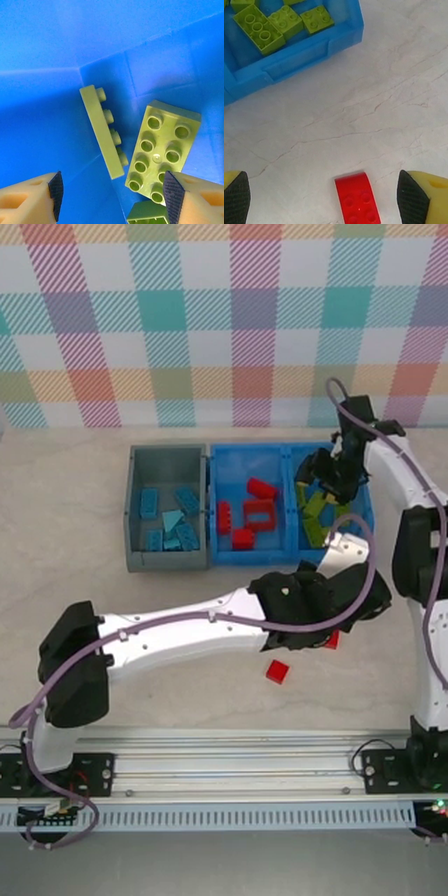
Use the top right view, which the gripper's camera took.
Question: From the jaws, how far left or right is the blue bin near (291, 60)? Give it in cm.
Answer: left: 3.0 centimetres

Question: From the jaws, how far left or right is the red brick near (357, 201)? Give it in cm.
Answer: right: 3.3 centimetres

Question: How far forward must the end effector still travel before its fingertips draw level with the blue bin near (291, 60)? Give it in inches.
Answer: around 7.2 inches

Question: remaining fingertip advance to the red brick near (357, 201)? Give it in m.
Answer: around 0.104 metres

